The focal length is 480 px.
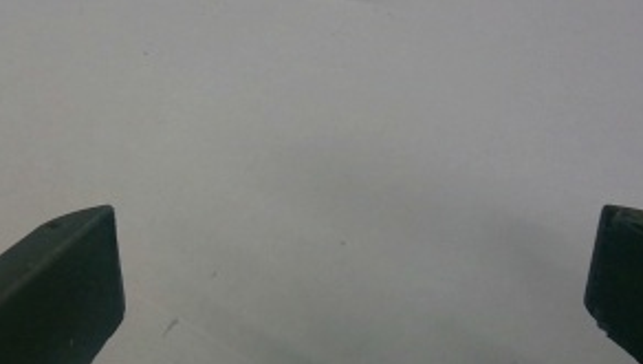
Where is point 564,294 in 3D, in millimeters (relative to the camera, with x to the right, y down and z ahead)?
(63, 29, 125)

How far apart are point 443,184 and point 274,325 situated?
6.6cm

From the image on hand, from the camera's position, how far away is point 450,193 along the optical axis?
0.481 ft

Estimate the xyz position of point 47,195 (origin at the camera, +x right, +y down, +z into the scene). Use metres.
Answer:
(-0.101, 0.005, 0.172)

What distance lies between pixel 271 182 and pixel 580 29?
0.124m

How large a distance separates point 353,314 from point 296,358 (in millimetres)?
19

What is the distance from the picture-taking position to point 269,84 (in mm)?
186

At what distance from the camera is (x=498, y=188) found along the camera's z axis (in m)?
0.145

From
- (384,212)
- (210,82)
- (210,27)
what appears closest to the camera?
(384,212)

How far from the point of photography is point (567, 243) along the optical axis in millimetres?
133

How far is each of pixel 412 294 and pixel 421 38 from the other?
103 millimetres

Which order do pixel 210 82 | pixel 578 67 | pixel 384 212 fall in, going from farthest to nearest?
pixel 210 82 → pixel 578 67 → pixel 384 212

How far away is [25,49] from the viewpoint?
8.95 inches

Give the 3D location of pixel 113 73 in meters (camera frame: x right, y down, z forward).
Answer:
(-0.091, -0.047, 0.206)

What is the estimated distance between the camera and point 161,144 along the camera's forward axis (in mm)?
177

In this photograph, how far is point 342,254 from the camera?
0.141 m

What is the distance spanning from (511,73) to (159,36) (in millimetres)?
150

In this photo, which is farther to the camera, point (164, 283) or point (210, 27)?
point (210, 27)

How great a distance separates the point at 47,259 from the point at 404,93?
133 millimetres

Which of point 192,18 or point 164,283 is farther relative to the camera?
point 192,18

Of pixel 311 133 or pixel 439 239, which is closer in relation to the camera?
pixel 439 239

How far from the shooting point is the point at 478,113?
6.39 inches

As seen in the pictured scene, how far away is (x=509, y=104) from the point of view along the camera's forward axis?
0.532 feet
